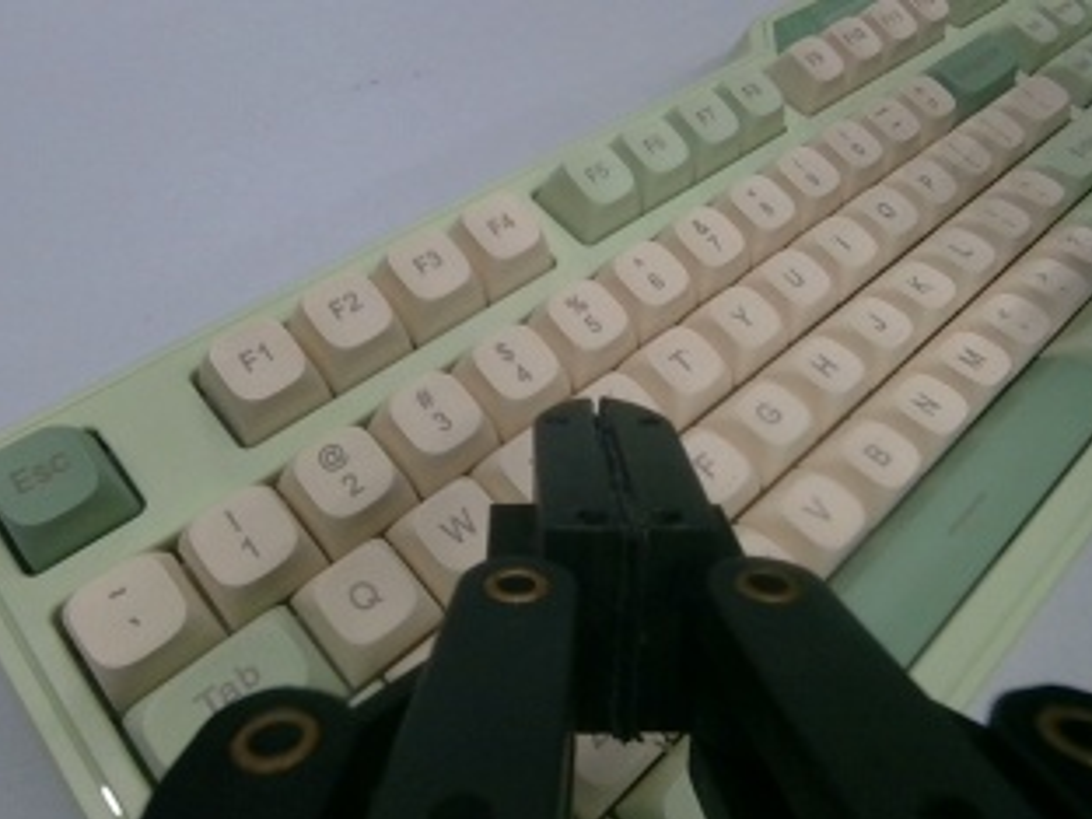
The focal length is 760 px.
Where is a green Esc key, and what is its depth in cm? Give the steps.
Location: (54, 484)
Endpoints: (24, 439), (86, 540)
Apparent span = √((86 − 24)² + (540 − 439)²) = 119 px
Physical span ≈ 1.9 cm
Depth = focal length × physical span ÷ apparent span = 760 × 1.9 ÷ 119 = 12.1 cm
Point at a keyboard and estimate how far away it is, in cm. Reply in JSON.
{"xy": [820, 264], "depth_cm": 17.4}
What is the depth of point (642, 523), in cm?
7.5
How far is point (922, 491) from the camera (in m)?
0.145
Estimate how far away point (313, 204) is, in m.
0.212
